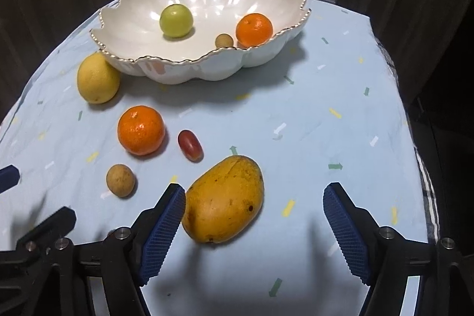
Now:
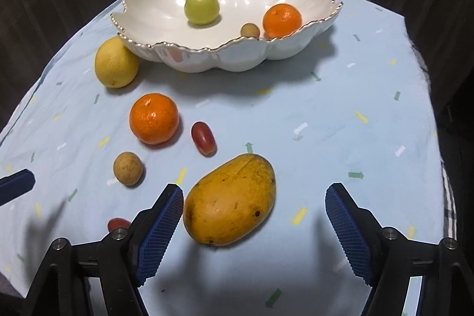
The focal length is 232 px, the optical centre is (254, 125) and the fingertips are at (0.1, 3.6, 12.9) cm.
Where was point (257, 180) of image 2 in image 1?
[247, 178]
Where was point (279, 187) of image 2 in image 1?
[266, 183]
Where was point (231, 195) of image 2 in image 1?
[225, 193]
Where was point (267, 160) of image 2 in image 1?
[252, 160]
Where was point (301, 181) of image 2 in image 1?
[286, 176]
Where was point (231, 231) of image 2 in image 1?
[229, 226]
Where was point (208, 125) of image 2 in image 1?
[193, 133]
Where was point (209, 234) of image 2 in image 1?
[208, 232]
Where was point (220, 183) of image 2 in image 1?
[213, 183]
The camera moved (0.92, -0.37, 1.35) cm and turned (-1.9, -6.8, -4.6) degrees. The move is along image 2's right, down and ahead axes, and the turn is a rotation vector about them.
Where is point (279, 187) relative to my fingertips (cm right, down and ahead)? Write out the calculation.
In image 1: (266, 183)
Lens distortion: small
Corrected for the turn = (266, 183) rotated by (1.9, 6.8, 4.6) degrees = (289, 177)
Shift in x = 289 - 279 = 10 px
Pixels from centre = 289 - 254 = 35 px
Depth = (focal length * move right - pixels from centre * move ahead) / shift = (232 * 0.92 - 35 * 1.35) / 10 = (213.44 - 47.25) / 10 = 166.19 / 10 = 16.6 cm
Right of the camera ~ 1.8 cm
Down from the camera ~ 4.6 cm
From the fingertips = (right, down, depth) - fingertips = (1.8, 4.6, 16.6) - (0.1, 3.6, 12.9) = (1.7, 1.0, 3.7) cm
Between the fingers? no
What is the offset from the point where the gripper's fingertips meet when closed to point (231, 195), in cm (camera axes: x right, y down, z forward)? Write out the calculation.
In image 1: (225, 193)
Lens distortion: small
Corrected for the turn = (225, 193) rotated by (1.9, 6.8, 4.6) degrees = (248, 183)
Shift in x = 248 - 231 = 17 px
Pixels from centre = 248 - 254 = -6 px
Depth = (focal length * move right - pixels from centre * move ahead) / shift = (232 * 0.92 - (-6) * 1.35) / 17 = (213.44 - (-8.1)) / 17 = 221.54 / 17 = 13.0 cm
Right of the camera ~ -1.3 cm
Down from the camera ~ 4.1 cm
From the fingertips = (right, down, depth) - fingertips = (-1.3, 4.1, 13.0) - (0.1, 3.6, 12.9) = (-1.4, 0.5, 0.1) cm
Between the fingers? yes
